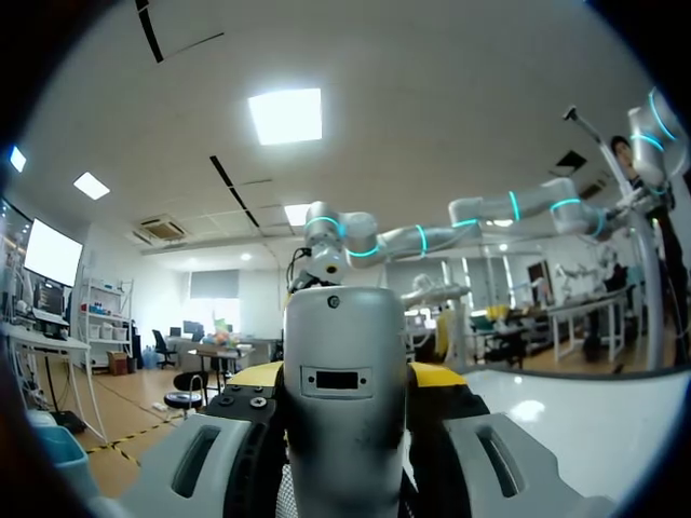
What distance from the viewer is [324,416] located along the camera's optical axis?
0.069 m

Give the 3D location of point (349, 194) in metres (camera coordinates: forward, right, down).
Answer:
(2.976, -0.023, -0.972)

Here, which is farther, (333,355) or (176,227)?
(176,227)

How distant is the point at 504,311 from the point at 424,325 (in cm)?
175.5

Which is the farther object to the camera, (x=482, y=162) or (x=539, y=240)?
(x=539, y=240)

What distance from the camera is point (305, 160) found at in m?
2.222

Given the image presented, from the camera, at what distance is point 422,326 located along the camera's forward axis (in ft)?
15.252

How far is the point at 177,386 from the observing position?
3.148 ft

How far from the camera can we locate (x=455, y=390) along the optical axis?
0.236ft

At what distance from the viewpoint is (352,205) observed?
325.2cm

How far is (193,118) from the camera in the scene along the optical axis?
1.315m

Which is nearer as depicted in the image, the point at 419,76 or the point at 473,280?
the point at 419,76

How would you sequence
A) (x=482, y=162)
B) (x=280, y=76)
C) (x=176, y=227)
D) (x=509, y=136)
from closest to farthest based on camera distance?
(x=280, y=76)
(x=509, y=136)
(x=482, y=162)
(x=176, y=227)

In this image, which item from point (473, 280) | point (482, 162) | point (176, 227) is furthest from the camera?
point (473, 280)

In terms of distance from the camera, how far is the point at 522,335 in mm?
1871

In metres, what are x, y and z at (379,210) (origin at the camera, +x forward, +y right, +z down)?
(3.461, 0.442, -0.869)

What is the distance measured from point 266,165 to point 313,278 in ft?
7.190

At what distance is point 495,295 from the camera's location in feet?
14.026

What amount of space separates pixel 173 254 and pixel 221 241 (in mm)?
1341

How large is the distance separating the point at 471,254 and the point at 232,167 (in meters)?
4.890

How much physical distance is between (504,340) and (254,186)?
11.209ft

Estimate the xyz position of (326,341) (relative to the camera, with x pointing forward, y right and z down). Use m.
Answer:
(0.076, -0.008, 0.026)

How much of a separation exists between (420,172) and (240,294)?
4231mm
